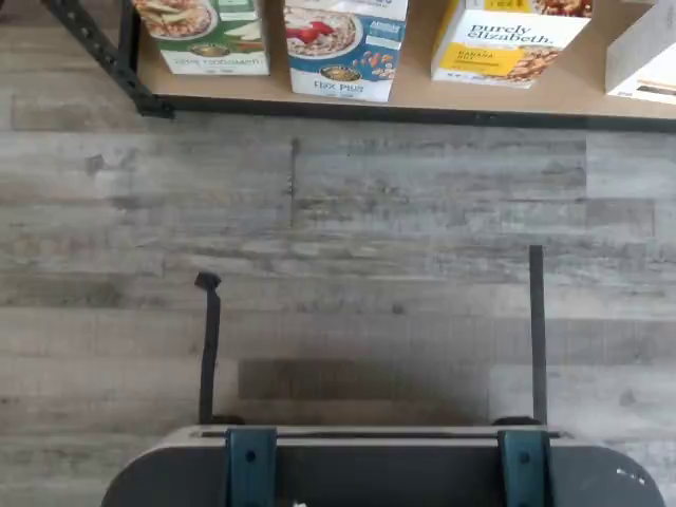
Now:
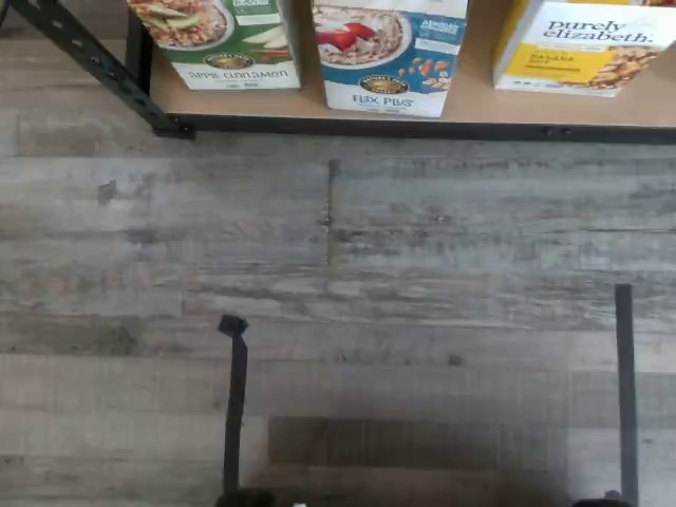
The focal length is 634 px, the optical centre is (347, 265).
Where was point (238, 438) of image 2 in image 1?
[212, 378]
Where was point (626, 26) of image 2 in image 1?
[531, 30]
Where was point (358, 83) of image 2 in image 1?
[319, 72]
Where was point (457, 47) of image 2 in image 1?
[399, 43]
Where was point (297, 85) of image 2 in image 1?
[266, 72]
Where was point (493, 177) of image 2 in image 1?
[431, 156]
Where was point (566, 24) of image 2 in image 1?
[485, 28]
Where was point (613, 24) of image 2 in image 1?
[521, 28]
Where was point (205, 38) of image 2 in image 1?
[192, 30]
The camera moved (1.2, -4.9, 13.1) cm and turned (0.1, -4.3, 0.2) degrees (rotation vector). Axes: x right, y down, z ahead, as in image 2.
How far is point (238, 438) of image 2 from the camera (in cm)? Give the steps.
Match in image 1: (212, 378)
Lens distortion: small
Corrected for the turn = (212, 378) rotated by (-0.1, 4.3, -0.2) degrees = (261, 378)
Disparity in y = 378 - 438 = -60 px
Pixels from centre = 378 - 265 = 113 px
Depth = (focal length * move down - pixels from centre * move ahead) / disparity = (634 * (-4.9) - 113 * 13.1) / (-60) = (-3106.6 - 1480.3) / (-60) = -4586.9 / (-60) = 76.4 cm
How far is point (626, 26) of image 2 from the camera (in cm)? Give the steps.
Match in image 1: (531, 30)
Lens distortion: small
Corrected for the turn = (531, 30) rotated by (-0.1, 4.3, -0.2) degrees = (583, 25)
Disparity in x = 583 - 626 = -43 px
Pixels from centre = 583 - 347 = 236 px
Depth = (focal length * move right - pixels from centre * move ahead) / disparity = (634 * 1.2 - 236 * 13.1) / (-43) = (760.8 - 3091.6) / (-43) = -2330.8 / (-43) = 54.2 cm
